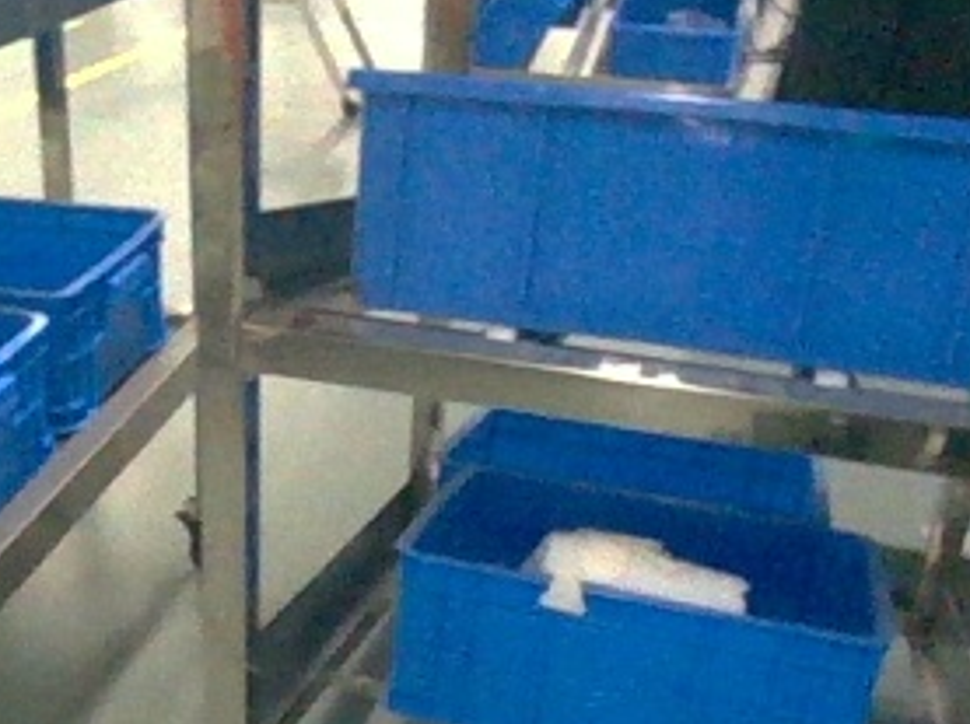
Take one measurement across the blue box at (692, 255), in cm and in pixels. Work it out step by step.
Actual size: about 16.9 cm
Edges: (681, 344), (712, 98)
Apparent size = sqrt((712 - 681)^2 + (344 - 98)^2) = 248 px
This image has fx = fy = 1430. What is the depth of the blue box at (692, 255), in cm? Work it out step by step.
Distance from the camera = focal length * actual size / apparent size = 1430 * 16.9 / 248 = 97.4 cm
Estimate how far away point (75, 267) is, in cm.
177.4
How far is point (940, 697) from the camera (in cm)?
154.8
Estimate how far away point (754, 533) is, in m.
1.452
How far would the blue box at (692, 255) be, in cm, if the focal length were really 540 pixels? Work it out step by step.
Distance from the camera = focal length * actual size / apparent size = 540 * 16.9 / 248 = 36.8 cm
